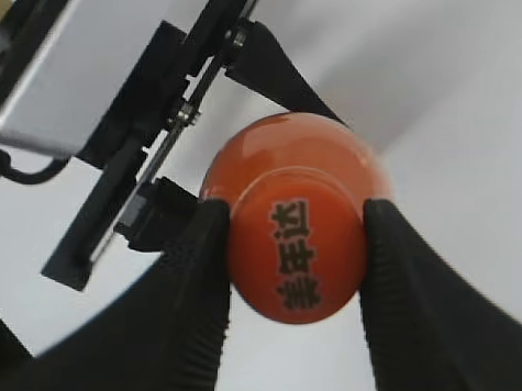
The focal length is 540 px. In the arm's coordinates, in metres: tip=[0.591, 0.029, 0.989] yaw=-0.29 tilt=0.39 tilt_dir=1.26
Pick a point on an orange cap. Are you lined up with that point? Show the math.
Orange cap: at (298, 261)
Going straight down, the gripper lands at: (298, 243)
Error right in the picture ≈ 0.000 m
Error up in the picture ≈ 0.001 m
Picture right, in the arm's axes = (cos(yaw), sin(yaw)) = (cos(-0.29), sin(-0.29)) = (0.958, -0.286)
Picture up, in the arm's axes = (-sin(yaw), cos(yaw)) = (0.286, 0.958)
Move = error right × picture right + error up × picture up = 0.000 × (0.958, -0.286) + 0.001 × (0.286, 0.958) = (0.000, 0.001) m
Goal = tip + move = (0.591, 0.029) + (0.000, 0.001) = (0.591, 0.030) m
Distance to move = √(0.000² + 0.001²) = 0.001 m
Lined up (within 0.02 m)? 0.001 < 0.02, so yes
